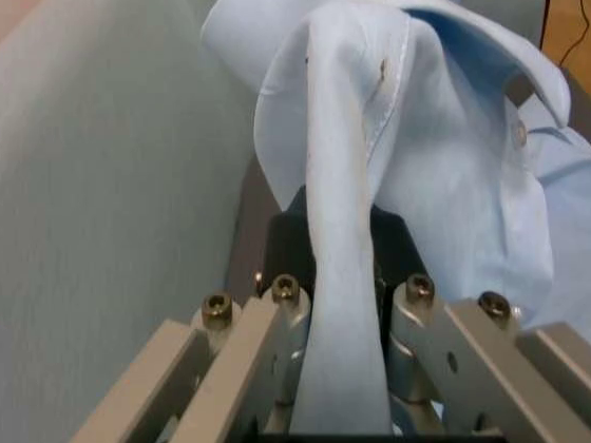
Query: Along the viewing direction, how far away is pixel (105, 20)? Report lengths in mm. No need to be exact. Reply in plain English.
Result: From where the picture was taken, pixel (105, 20) is about 458 mm away.
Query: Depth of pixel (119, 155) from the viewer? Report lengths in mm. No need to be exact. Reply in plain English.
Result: The z-distance from the camera to pixel (119, 155) is 462 mm.
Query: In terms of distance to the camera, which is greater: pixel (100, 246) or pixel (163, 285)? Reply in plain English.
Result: As for pixel (100, 246) and pixel (163, 285), the farther away is pixel (163, 285).
